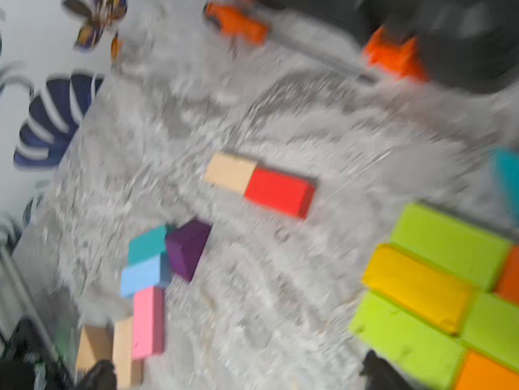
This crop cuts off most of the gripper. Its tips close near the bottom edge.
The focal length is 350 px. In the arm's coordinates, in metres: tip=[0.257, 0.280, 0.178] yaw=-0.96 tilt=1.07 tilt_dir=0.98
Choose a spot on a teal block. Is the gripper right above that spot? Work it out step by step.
Teal block: pixel (146, 244)
Going straight down, the gripper lands at: (390, 381)
Gap right in the image ~ -0.228 m
Gap up in the image ~ 0.121 m
Image right, in the arm's axes = (cos(yaw), sin(yaw)) = (cos(-0.96), sin(-0.96)) = (0.574, -0.819)
Image up, in the arm's axes = (-sin(yaw), cos(yaw)) = (0.819, 0.574)
Move = gap right * image right + gap up * image up = -0.228 * (0.574, -0.819) + 0.121 * (0.819, 0.574) = (-0.032, 0.256) m
Goal = tip + move = (0.257, 0.280) + (-0.032, 0.256) = (0.225, 0.536) m
Distance to move = sqrt((-0.032)**2 + 0.256**2) = 0.258 m
Lined up (within 0.02 m)? 0.258 >= 0.02, so no
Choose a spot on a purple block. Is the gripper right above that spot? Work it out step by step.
Purple block: pixel (188, 239)
Going straight down, the gripper lands at: (390, 381)
Gap right in the image ~ -0.161 m
Gap up in the image ~ 0.112 m
Image right, in the arm's axes = (cos(yaw), sin(yaw)) = (cos(-0.96), sin(-0.96)) = (0.574, -0.819)
Image up, in the arm's axes = (-sin(yaw), cos(yaw)) = (0.819, 0.574)
Move = gap right * image right + gap up * image up = -0.161 * (0.574, -0.819) + 0.112 * (0.819, 0.574) = (-0.001, 0.196) m
Goal = tip + move = (0.257, 0.280) + (-0.001, 0.196) = (0.256, 0.476) m
Distance to move = sqrt((-0.001)**2 + 0.196**2) = 0.196 m
Lined up (within 0.02 m)? 0.196 >= 0.02, so no
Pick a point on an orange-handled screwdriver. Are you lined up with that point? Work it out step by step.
Orange-handled screwdriver: pixel (235, 25)
Going straight down, the gripper lands at: (390, 381)
Gap right in the image ~ -0.103 m
Gap up in the image ~ 0.344 m
Image right, in the arm's axes = (cos(yaw), sin(yaw)) = (cos(-0.96), sin(-0.96)) = (0.574, -0.819)
Image up, in the arm's axes = (-sin(yaw), cos(yaw)) = (0.819, 0.574)
Move = gap right * image right + gap up * image up = -0.103 * (0.574, -0.819) + 0.344 * (0.819, 0.574) = (0.223, 0.282) m
Goal = tip + move = (0.257, 0.280) + (0.223, 0.282) = (0.480, 0.562) m
Distance to move = sqrt(0.223**2 + 0.282**2) = 0.360 m
Lined up (within 0.02 m)? 0.360 >= 0.02, so no
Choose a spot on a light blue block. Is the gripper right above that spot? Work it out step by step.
Light blue block: pixel (150, 274)
Going straight down, the gripper lands at: (390, 381)
Gap right in the image ~ -0.217 m
Gap up in the image ~ 0.090 m
Image right, in the arm's axes = (cos(yaw), sin(yaw)) = (cos(-0.96), sin(-0.96)) = (0.574, -0.819)
Image up, in the arm's axes = (-sin(yaw), cos(yaw)) = (0.819, 0.574)
Move = gap right * image right + gap up * image up = -0.217 * (0.574, -0.819) + 0.090 * (0.819, 0.574) = (-0.051, 0.229) m
Goal = tip + move = (0.257, 0.280) + (-0.051, 0.229) = (0.206, 0.509) m
Distance to move = sqrt((-0.051)**2 + 0.229**2) = 0.235 m
Lined up (within 0.02 m)? 0.235 >= 0.02, so no
